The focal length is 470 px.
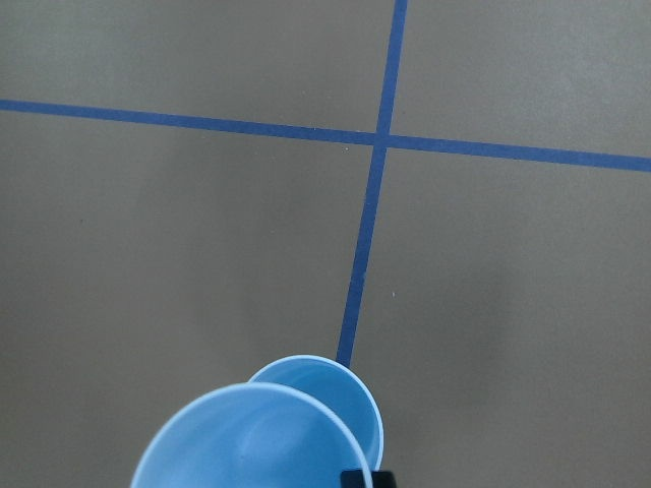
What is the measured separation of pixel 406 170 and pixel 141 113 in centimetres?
22.4

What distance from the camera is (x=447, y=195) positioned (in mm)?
331

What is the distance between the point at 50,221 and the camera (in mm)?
382

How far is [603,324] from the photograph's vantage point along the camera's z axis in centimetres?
29.5

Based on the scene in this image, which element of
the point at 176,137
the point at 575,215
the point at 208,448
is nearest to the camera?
the point at 208,448

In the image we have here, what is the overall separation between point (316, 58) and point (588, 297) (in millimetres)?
263

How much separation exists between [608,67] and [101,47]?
0.411 meters

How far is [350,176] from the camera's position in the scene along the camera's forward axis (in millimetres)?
346

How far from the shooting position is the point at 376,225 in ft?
1.098

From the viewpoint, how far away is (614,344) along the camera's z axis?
0.291 m

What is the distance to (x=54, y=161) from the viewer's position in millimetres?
395

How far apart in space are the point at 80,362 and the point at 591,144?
39.7 cm

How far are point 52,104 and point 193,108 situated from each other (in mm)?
135

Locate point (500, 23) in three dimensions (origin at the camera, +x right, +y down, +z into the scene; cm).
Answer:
(13.3, -16.6, 35.4)

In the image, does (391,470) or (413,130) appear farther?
(413,130)

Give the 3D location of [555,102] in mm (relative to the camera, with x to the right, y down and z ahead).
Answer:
(164, -100, 333)

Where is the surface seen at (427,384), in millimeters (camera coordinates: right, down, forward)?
(66, 92, 304)

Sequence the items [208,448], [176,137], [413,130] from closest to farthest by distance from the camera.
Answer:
[208,448]
[413,130]
[176,137]

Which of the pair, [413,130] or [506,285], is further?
[413,130]

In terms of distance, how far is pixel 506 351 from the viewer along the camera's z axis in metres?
0.301

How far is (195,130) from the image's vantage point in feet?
1.240

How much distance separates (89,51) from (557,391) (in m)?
0.459

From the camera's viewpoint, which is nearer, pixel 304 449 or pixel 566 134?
pixel 304 449
